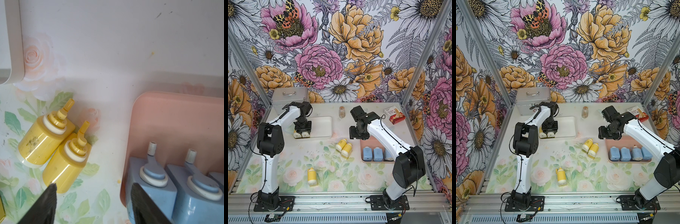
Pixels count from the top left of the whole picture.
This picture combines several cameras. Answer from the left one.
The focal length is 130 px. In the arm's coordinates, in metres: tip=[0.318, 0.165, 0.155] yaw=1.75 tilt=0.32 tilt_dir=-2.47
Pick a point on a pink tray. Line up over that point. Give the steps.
Pink tray: at (199, 119)
Going straight down, the gripper lands at: (106, 131)
Error right in the picture ≈ 0.153 m
Error up in the picture ≈ 0.025 m
Picture right, in the arm's axes = (cos(yaw), sin(yaw)) = (cos(1.75), sin(1.75)) = (-0.178, 0.984)
Picture up, in the arm's axes = (-sin(yaw), cos(yaw)) = (-0.984, -0.178)
Move = error right * picture right + error up * picture up = 0.153 * (-0.178, 0.984) + 0.025 * (-0.984, -0.178) = (-0.052, 0.146) m
Target = tip + move = (0.318, 0.165) + (-0.052, 0.146) = (0.266, 0.311) m
Length of the move = sqrt((-0.052)^2 + 0.146^2) = 0.155 m
Lined up to begin with (within 0.02 m)? 0.155 >= 0.02, so no
